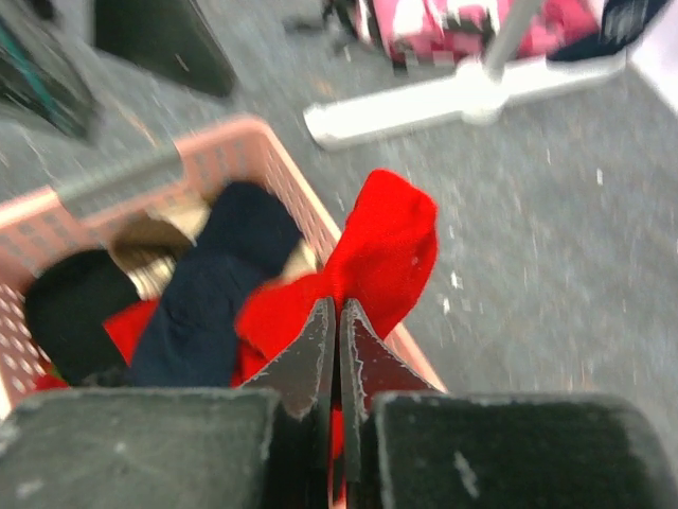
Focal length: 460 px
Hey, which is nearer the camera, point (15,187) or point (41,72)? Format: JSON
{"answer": "point (41,72)"}

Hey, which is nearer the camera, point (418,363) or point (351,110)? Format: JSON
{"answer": "point (418,363)"}

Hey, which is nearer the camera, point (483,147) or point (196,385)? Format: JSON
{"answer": "point (196,385)"}

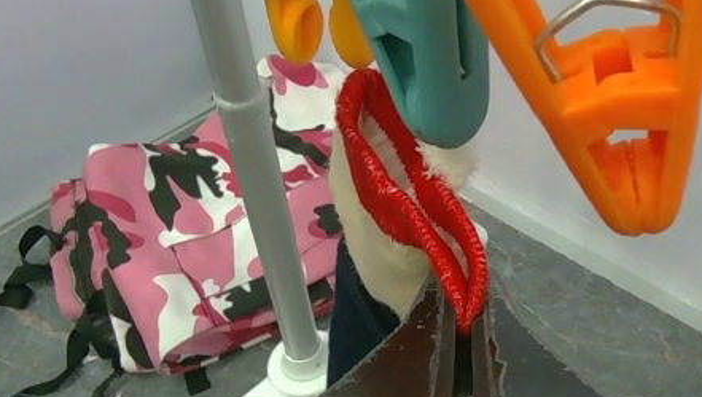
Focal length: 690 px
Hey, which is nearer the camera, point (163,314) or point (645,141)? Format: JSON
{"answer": "point (645,141)"}

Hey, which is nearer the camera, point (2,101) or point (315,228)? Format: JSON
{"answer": "point (315,228)"}

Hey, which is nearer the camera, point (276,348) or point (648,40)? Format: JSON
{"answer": "point (648,40)"}

